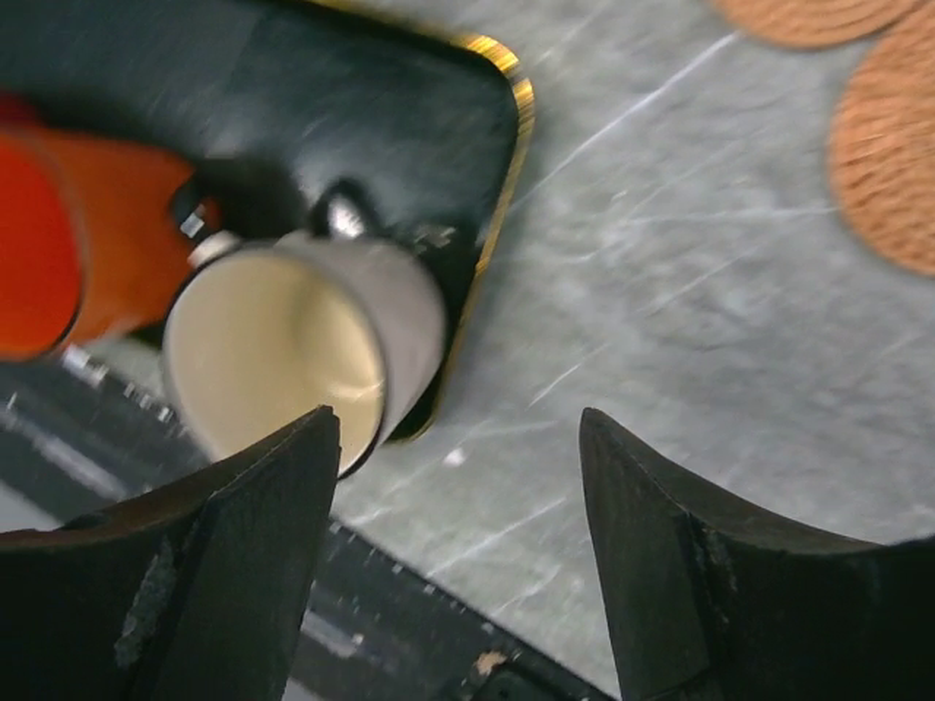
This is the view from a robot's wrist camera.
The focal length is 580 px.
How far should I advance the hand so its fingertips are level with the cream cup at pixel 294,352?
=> 8.4cm
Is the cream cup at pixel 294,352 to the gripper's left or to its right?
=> left
